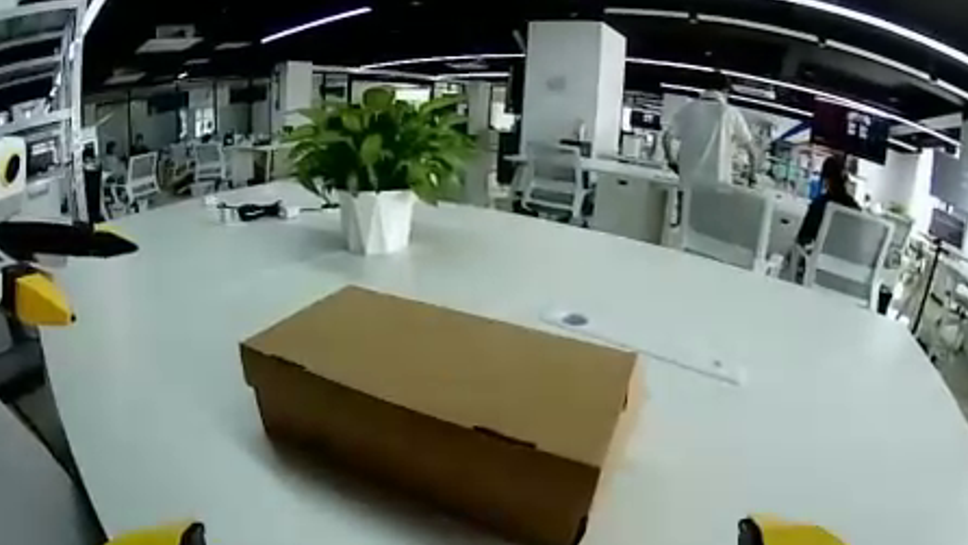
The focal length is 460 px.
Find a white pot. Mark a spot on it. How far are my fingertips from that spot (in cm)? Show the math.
Where the fingertips would meet: at (509, 515), depth: about 12.8 cm
White pot: at (374, 216), depth: about 84.6 cm
Ahead = object depth - fingertip depth = 84.6 - 12.8 = 71.8 cm
Right of the fingertips: about -19.7 cm
Down from the fingertips: about -26.9 cm
Distance = sqrt(ahead^2 + right^2 + down^2) = sqrt(71.8^2 + (-19.7)^2 + (-26.9)^2) = 79.2 cm
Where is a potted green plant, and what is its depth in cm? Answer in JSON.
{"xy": [385, 150], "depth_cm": 78.6}
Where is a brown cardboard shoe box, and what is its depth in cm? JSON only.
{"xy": [472, 411], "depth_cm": 28.8}
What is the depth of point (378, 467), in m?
0.333
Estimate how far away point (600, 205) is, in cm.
319.3
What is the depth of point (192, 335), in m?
0.548
